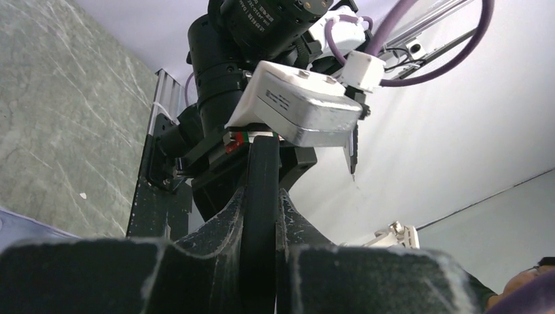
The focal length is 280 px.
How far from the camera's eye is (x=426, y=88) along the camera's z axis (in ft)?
3.776

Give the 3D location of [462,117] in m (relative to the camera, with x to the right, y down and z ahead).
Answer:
(0.886, -0.197, 1.336)

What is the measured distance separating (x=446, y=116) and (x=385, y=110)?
1.148ft

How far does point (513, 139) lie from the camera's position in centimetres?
156.1

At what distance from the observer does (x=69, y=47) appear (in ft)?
1.623

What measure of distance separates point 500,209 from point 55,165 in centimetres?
260.4

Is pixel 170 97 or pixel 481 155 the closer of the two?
pixel 170 97

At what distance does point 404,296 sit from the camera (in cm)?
3.1

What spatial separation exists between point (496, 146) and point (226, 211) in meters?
1.951

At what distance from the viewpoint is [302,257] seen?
0.034m

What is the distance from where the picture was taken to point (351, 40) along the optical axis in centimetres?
40.8

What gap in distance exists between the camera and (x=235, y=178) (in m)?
0.203

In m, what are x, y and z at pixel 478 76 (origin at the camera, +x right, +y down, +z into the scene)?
(0.834, -0.341, 1.153)

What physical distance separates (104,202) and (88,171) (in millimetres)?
51

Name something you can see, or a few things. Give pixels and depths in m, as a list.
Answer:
- slab (261, 189): 0.107 m

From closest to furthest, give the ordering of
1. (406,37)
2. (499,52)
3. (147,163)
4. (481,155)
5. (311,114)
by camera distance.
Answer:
1. (311,114)
2. (147,163)
3. (406,37)
4. (499,52)
5. (481,155)

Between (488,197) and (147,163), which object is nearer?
(147,163)

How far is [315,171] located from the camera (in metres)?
1.369
